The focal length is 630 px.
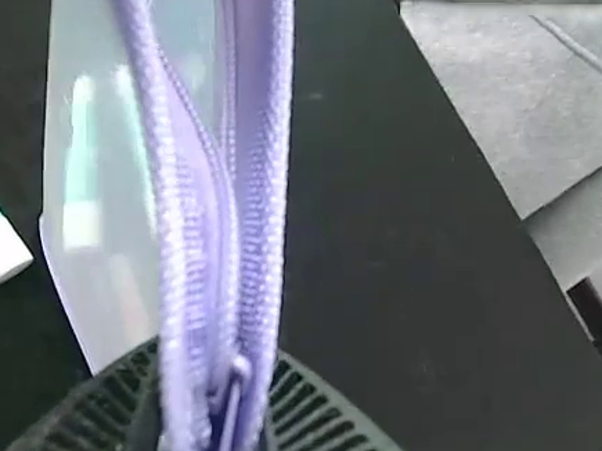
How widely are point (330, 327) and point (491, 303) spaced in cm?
14.3

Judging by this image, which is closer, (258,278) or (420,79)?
(258,278)

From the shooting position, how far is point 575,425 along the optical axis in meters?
0.436

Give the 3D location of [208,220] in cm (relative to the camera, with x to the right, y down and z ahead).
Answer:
(-1.6, -0.1, 10.9)

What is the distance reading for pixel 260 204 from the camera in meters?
0.114

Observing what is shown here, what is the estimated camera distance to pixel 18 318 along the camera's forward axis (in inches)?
10.04

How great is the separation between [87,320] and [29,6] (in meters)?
0.168

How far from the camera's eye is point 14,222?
0.884 ft

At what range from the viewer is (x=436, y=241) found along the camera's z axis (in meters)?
0.428

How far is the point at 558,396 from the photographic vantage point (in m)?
0.438

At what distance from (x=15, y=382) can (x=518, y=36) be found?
1.404 ft

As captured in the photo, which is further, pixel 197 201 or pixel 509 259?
pixel 509 259

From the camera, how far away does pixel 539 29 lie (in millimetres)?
489

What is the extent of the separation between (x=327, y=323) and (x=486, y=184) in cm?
20.2

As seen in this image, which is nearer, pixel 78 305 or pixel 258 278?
pixel 258 278

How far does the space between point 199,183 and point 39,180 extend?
0.204 meters

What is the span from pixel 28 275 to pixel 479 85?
38.7cm

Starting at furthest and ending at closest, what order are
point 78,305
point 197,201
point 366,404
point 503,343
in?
point 503,343
point 366,404
point 78,305
point 197,201

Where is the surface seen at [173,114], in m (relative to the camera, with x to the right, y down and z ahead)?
(-0.021, -0.019, 0.105)

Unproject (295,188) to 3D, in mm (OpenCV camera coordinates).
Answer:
(-3, -22, 373)

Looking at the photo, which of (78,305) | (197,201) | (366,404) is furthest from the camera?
(366,404)

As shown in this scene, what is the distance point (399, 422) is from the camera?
350 mm

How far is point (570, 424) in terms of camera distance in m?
0.435
